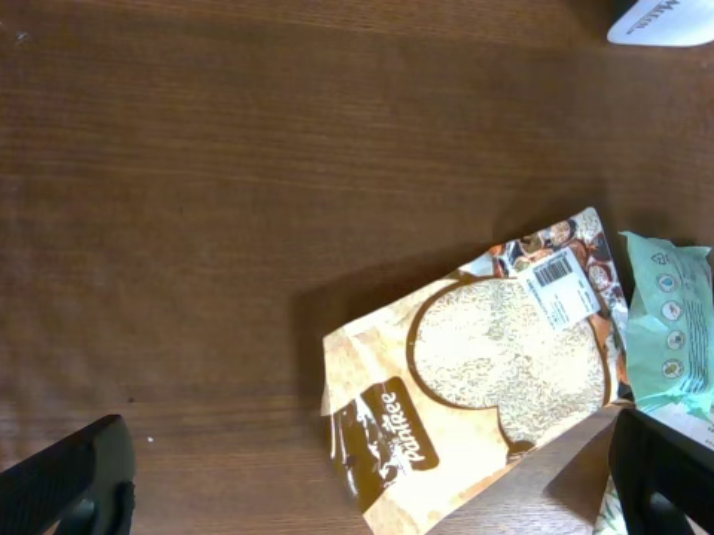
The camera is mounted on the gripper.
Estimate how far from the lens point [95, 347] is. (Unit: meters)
roughly 0.311 m
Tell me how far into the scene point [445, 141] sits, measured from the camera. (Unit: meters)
roughly 0.330 m
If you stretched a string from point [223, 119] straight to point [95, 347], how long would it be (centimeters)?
roughly 16.6 cm
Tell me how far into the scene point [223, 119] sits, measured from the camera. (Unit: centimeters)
roughly 31.3 cm
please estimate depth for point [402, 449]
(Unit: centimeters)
roughly 31.2 cm
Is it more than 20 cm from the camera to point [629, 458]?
no
